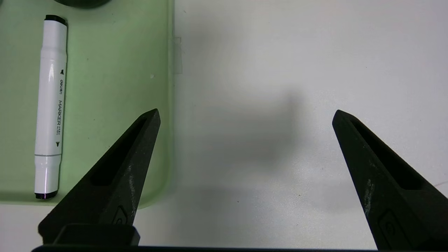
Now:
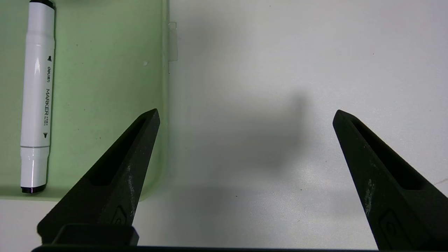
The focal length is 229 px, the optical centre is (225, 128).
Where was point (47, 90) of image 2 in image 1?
[60, 101]
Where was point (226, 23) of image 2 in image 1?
[228, 38]
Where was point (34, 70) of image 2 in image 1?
[47, 83]
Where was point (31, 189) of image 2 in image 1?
[44, 195]
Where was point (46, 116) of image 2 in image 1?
[58, 126]
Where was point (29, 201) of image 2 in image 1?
[42, 207]
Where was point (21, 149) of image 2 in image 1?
[35, 157]
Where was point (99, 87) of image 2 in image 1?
[108, 98]
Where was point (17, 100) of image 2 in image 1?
[31, 111]
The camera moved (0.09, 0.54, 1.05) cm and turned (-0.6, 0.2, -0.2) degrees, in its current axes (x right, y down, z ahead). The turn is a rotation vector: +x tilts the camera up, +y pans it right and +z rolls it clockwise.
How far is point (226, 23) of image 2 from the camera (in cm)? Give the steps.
Same point in image 1: (228, 38)
Lens distortion: small
With the camera's turn undone = (228, 38) rotated by (0.6, -0.2, 0.2) degrees = (228, 35)
Shift in y = 35 - 23 = 12 px
Pixels from centre = 35 - 128 = -93 px
Depth = (focal length * move down - pixels from centre * move ahead) / shift = (229 * 0.54 - (-93) * 1.05) / 12 = (123.66 - (-97.65)) / 12 = 221.31 / 12 = 18.4 cm
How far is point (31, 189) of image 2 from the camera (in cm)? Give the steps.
Same point in image 1: (44, 195)
Lens distortion: small
With the camera's turn undone = (44, 195) rotated by (0.6, -0.2, 0.2) degrees = (43, 192)
Shift in x = 43 - 31 = 12 px
Pixels from centre = 43 - 225 = -182 px
Depth = (focal length * move right - pixels from centre * move ahead) / shift = (229 * 0.09 - (-182) * 1.05) / 12 = (20.61 - (-191.1)) / 12 = 211.71 / 12 = 17.6 cm
